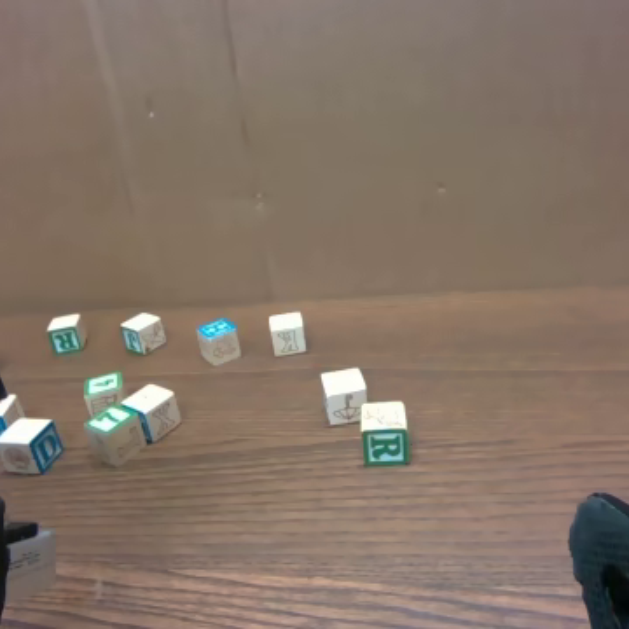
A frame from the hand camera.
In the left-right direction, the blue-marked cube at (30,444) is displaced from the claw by 200 millimeters to the left.
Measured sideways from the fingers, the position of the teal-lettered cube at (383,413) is 53 millimeters to the right.
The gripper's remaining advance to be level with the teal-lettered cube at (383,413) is 251 millimeters.
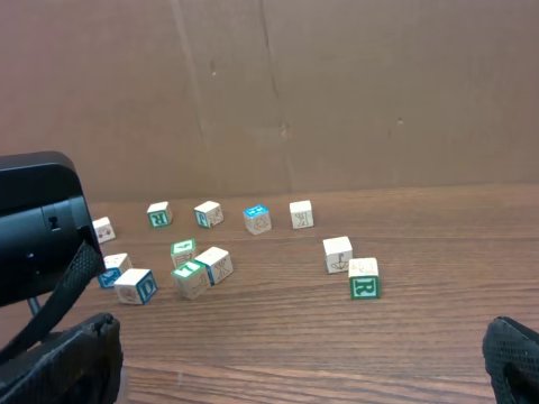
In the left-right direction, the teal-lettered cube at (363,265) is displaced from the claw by 53 millimeters to the right.
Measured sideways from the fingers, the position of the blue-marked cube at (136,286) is 200 millimeters to the left.
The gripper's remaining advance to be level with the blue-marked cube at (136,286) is 260 millimeters.
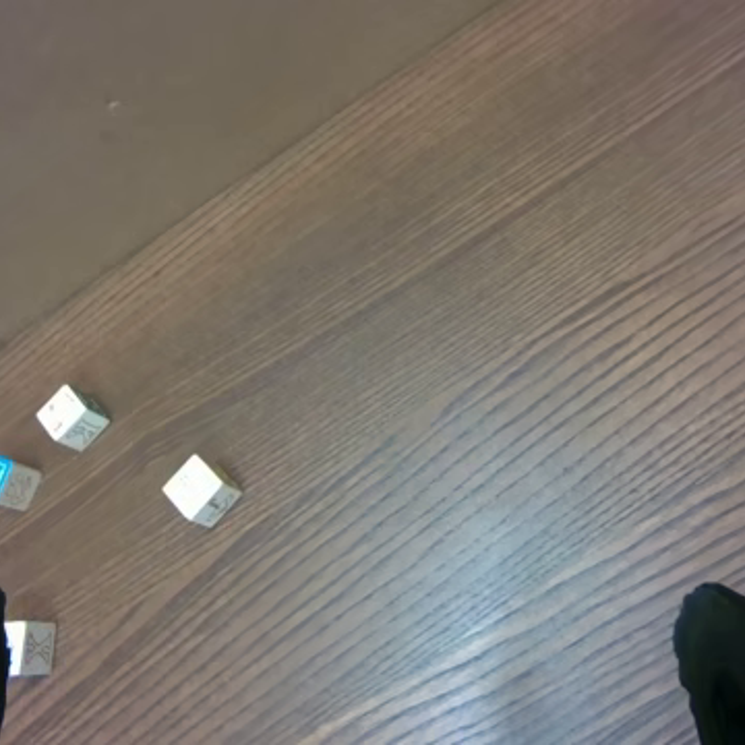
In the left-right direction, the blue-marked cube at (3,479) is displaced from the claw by 244 millimeters to the left.
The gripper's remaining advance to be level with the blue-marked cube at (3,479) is 310 millimeters.
